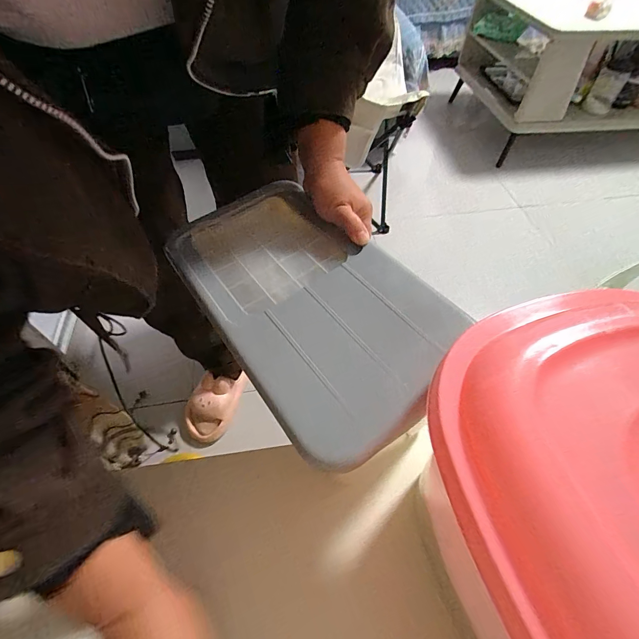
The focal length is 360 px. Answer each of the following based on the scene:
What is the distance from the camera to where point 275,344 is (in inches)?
12.62

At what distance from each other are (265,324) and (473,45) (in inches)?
79.24

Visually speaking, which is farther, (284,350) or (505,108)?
(505,108)

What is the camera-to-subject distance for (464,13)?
6.534 ft

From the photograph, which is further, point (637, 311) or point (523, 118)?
point (523, 118)

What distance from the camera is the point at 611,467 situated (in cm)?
19.1

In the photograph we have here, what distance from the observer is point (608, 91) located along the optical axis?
1462 millimetres

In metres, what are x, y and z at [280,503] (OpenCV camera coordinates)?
(-0.046, 0.214, 0.419)

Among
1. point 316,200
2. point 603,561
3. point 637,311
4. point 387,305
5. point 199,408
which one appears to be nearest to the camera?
point 603,561

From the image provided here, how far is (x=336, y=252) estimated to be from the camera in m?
0.40

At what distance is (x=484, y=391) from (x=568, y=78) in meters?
1.66

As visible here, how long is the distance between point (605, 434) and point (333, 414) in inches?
6.60

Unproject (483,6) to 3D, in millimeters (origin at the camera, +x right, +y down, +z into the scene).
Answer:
(732, -1400, 1607)

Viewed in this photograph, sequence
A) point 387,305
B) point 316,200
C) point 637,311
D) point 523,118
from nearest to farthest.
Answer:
point 637,311 → point 387,305 → point 316,200 → point 523,118

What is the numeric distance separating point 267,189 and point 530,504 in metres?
0.41

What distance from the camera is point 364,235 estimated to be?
0.38 m

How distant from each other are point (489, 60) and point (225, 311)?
1.93 meters

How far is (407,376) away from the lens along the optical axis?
28.8 centimetres

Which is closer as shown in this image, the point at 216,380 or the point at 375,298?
the point at 375,298

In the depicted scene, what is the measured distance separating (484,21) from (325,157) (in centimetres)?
183.5

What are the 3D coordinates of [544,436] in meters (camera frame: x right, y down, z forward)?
(0.126, 0.066, 0.202)

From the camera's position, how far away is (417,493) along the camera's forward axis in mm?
379

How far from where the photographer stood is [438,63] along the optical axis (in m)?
2.10
